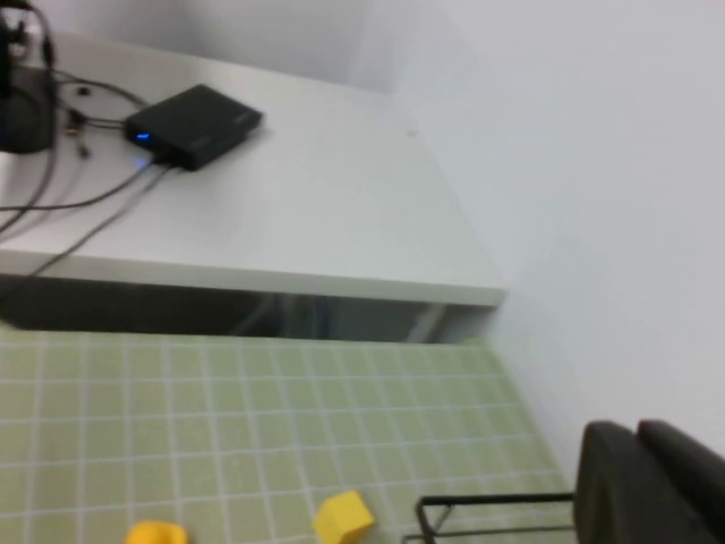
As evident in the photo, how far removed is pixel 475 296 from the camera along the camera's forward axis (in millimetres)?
956

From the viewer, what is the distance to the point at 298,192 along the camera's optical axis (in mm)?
993

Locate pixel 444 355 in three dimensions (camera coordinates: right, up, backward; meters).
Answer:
(0.107, -0.087, -0.872)

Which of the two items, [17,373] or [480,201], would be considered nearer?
[17,373]

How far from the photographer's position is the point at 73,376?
0.674 meters

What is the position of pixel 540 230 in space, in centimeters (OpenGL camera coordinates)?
(23.8, 7.4, -91.0)

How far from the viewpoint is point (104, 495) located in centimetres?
58.9

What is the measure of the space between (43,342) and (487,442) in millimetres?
484

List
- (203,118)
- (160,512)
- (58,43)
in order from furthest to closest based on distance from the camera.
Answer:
(58,43) → (203,118) → (160,512)

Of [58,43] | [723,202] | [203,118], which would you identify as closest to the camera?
[723,202]

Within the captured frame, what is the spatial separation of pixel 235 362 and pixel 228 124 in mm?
436

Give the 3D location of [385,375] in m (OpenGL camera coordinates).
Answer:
(0.030, -0.105, -0.810)

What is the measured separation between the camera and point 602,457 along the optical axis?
104 millimetres

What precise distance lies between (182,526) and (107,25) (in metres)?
1.174

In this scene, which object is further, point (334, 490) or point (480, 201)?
point (480, 201)

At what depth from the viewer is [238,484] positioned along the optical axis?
25.11 inches

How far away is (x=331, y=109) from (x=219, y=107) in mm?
252

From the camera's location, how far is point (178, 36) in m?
1.474

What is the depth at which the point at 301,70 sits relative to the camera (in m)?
1.592

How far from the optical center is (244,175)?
38.85 inches

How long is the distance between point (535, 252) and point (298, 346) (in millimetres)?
346

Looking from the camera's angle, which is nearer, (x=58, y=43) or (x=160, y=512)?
(x=160, y=512)

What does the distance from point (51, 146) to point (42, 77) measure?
0.602 feet
